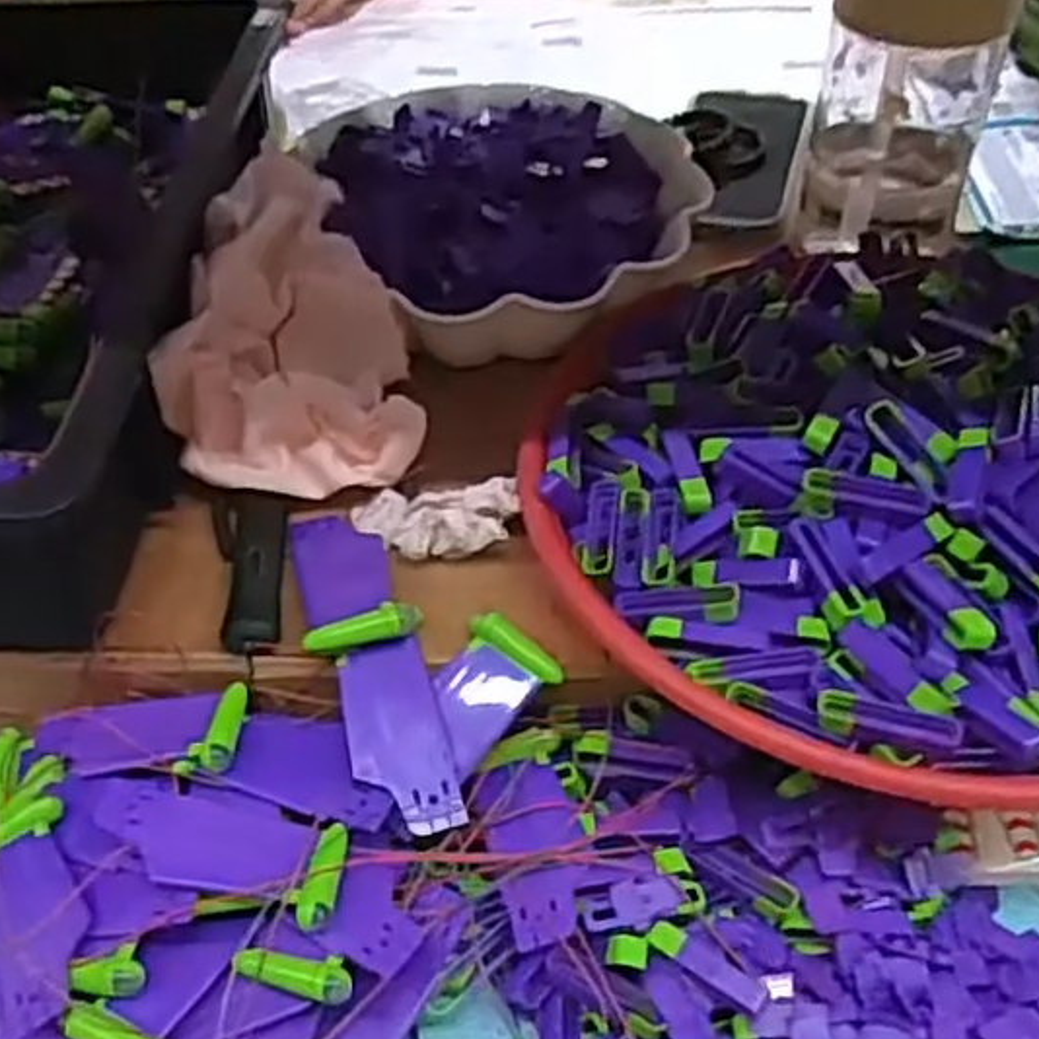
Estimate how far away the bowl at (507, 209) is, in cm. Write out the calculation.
Edges: (319, 172), (708, 175)
Real span ~ 19.9 cm
Span in the image = sqrt((708 - 319)**2 + (175 - 172)**2) = 389 px
Focal length ~ 1160 px
Distance = focal length * real span / span in the image = 1160 * 19.9 / 389 = 59.3 cm
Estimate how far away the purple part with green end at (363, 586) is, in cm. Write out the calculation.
Edges: (332, 514), (332, 657)
Real span ~ 5.9 cm
Span in the image = 657 - 514 = 143 px
Distance = focal length * real span / span in the image = 1160 * 5.9 / 143 = 47.9 cm
